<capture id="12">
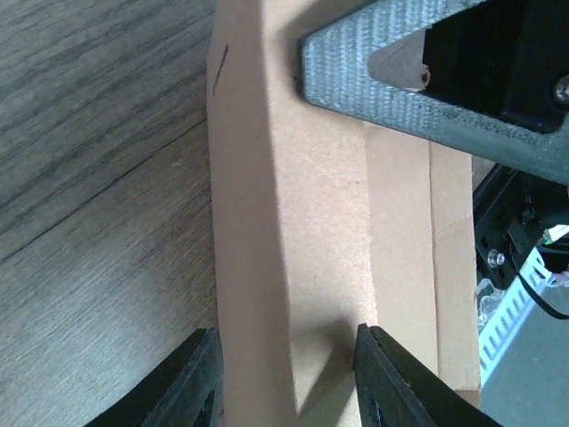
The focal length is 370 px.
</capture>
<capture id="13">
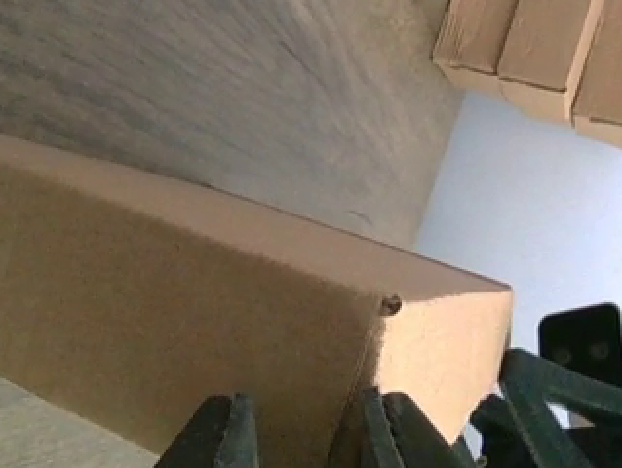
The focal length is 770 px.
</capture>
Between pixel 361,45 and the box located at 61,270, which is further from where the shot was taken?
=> pixel 361,45
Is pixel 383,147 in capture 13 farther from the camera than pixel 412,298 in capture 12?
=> yep
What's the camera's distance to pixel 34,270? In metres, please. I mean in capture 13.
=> 0.111
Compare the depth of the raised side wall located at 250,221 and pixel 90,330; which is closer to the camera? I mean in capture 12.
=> raised side wall located at 250,221
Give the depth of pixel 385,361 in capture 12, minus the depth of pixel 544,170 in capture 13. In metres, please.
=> -0.692
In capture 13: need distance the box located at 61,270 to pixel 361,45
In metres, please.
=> 0.353
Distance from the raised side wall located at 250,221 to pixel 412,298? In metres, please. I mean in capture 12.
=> 0.182
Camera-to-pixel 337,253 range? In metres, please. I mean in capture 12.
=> 0.094
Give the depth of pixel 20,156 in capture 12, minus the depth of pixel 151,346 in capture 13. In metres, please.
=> 0.064
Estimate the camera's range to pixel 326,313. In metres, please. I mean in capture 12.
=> 0.093
